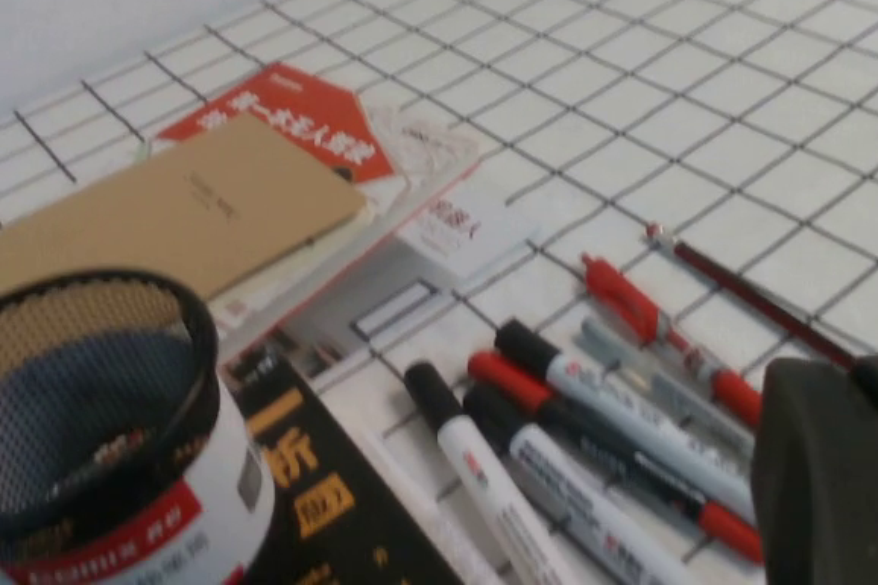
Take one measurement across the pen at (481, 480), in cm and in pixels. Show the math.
Real span ≈ 1.5 cm
Endpoints: (467, 489), (502, 468)
Apparent span = √((502 − 467)² + (489 − 468)²) = 41 px
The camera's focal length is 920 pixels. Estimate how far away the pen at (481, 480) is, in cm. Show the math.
Depth = focal length × real span ÷ apparent span = 920 × 1.5 ÷ 41 = 33.7 cm
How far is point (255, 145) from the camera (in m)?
0.501
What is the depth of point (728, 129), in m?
0.495
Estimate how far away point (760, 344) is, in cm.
37.9
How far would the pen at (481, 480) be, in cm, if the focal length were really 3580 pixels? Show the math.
Depth = focal length × real span ÷ apparent span = 3580 × 1.5 ÷ 41 = 131.0 cm
